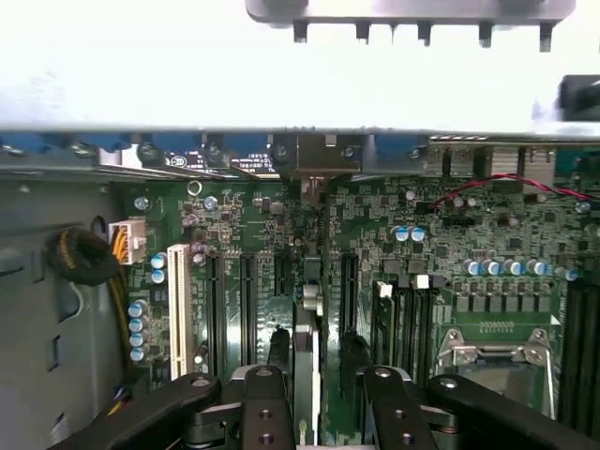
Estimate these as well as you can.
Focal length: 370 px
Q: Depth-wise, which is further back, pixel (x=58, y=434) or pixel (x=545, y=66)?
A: pixel (x=58, y=434)
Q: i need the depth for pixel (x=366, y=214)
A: 225 millimetres
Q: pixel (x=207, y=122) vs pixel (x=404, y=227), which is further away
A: pixel (x=404, y=227)
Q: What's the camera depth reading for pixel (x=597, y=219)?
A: 228 millimetres
